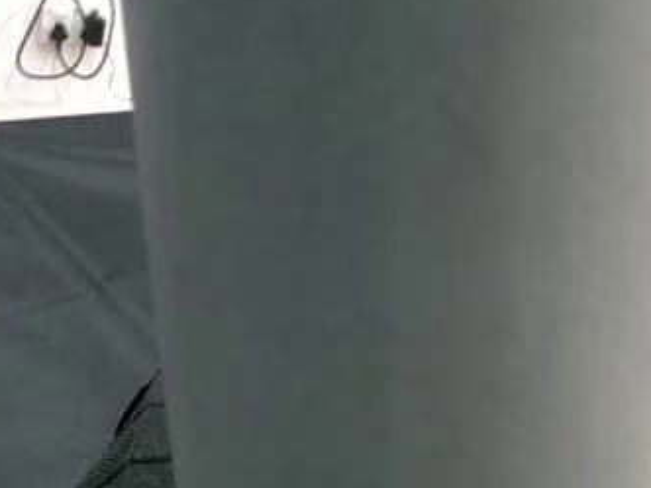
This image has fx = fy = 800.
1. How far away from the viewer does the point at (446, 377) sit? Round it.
Around 5cm.
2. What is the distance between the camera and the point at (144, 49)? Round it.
Around 5cm.
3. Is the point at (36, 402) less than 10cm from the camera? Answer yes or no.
No.
